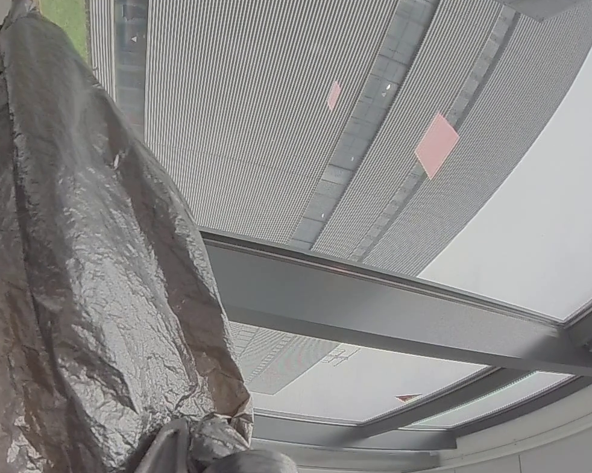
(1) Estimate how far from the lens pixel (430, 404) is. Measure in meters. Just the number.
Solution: 1.48
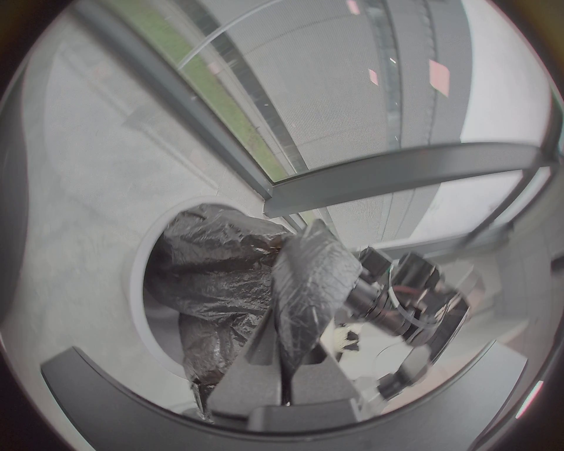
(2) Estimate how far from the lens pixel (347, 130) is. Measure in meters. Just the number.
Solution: 0.47
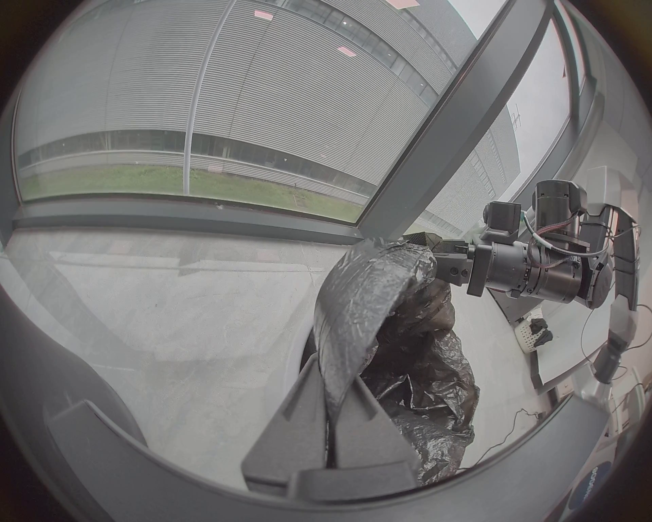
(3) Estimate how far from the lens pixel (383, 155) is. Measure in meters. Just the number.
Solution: 0.51
